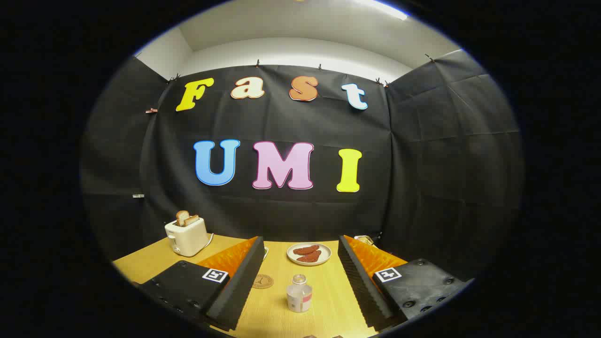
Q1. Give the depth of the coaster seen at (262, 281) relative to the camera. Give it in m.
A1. 0.389 meters

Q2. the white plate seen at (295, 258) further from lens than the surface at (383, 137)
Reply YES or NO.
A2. NO

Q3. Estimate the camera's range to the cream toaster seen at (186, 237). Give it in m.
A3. 0.440 meters

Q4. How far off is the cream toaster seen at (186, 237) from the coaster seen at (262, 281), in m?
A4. 0.367 meters

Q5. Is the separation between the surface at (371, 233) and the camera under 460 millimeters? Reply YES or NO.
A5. NO

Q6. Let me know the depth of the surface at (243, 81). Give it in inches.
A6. 32.5 inches

